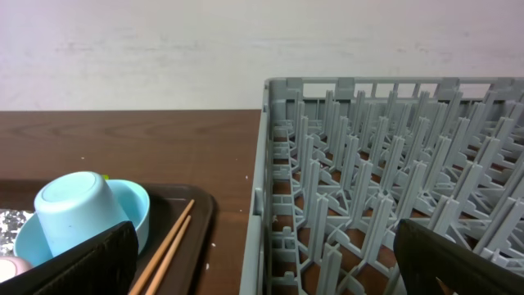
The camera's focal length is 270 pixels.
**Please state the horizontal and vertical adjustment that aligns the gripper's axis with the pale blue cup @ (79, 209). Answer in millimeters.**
158 millimeters left, then 74 millimeters down

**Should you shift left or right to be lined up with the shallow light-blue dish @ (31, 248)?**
left

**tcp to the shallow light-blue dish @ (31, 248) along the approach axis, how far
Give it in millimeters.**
114 millimeters

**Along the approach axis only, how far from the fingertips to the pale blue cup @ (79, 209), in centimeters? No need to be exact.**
11 centimeters

